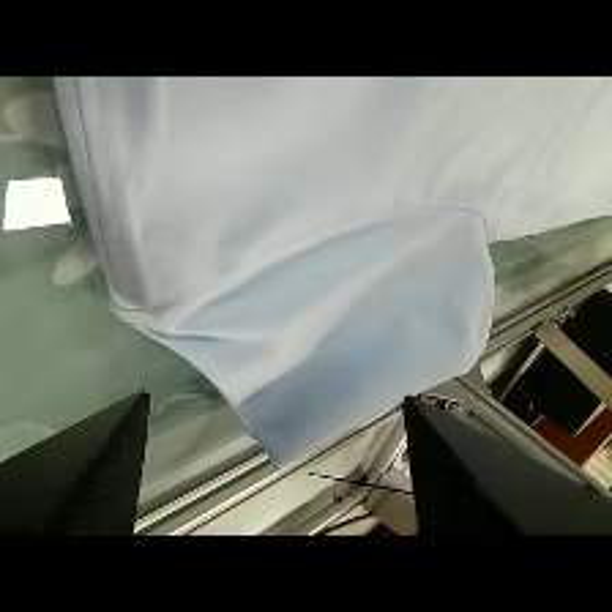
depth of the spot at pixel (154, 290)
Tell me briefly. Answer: Depth: 20.3 cm.
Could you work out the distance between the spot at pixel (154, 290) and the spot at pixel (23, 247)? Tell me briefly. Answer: ~5.0 cm
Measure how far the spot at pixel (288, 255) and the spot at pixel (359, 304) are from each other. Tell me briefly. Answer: Best guess: 4.8 cm.
